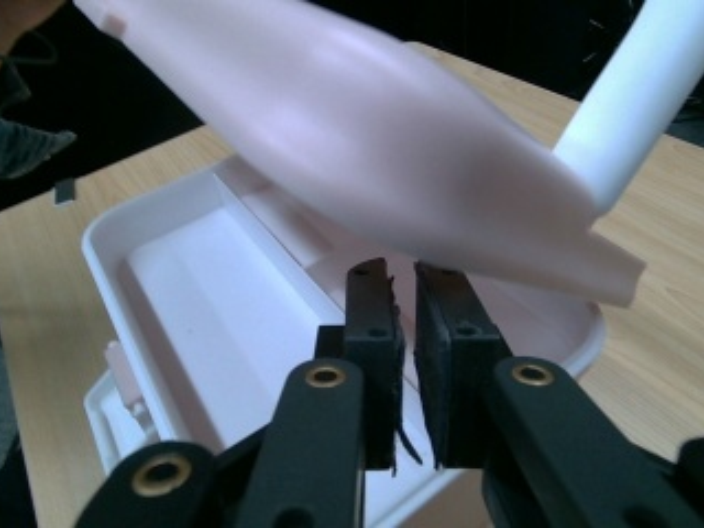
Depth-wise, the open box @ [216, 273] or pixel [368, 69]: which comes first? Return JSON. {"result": "pixel [368, 69]"}
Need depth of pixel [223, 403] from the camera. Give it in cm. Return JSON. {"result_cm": 19.8}
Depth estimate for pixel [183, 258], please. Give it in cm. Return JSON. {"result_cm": 26.2}
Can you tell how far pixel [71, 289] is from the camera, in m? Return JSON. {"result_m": 0.413}
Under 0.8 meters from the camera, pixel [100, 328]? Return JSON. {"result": true}
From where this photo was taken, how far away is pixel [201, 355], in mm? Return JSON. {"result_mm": 216}
